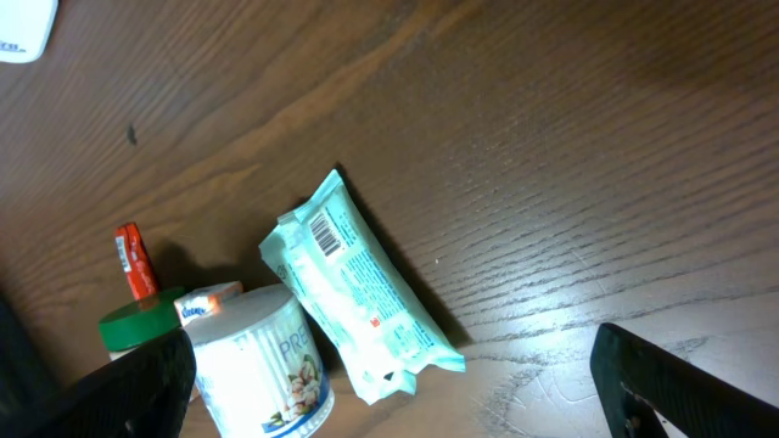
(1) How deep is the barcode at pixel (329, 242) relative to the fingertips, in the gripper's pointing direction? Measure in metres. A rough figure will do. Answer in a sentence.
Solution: In the pointing direction, the distance still to close between the jaws and the barcode at pixel (329, 242) is 0.13 m.
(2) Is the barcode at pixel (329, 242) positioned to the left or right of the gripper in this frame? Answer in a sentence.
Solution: To grasp the barcode at pixel (329, 242), the jaws have to slide left.
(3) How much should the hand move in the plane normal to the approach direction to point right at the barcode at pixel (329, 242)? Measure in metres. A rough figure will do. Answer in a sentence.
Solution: It's 0.03 m left and 0.04 m down in the gripper's frame.
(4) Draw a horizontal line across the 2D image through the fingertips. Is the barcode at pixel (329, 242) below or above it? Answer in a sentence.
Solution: The barcode at pixel (329, 242) appears above the fingertips in the 2D image.
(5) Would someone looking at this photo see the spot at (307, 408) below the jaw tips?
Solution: Yes.
